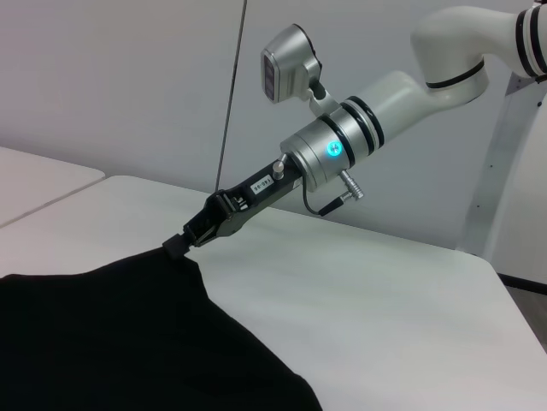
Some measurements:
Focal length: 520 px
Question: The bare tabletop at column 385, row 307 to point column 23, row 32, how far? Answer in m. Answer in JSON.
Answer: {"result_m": 0.680}

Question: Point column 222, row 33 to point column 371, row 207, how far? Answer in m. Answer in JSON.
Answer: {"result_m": 0.348}

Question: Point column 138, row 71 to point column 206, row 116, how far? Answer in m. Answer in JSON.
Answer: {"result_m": 0.124}

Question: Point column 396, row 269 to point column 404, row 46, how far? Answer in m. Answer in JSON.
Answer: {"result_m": 0.321}

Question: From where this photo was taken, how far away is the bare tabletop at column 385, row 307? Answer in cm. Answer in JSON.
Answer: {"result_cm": 55.2}

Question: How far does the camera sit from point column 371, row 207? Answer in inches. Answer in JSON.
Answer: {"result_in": 32.3}

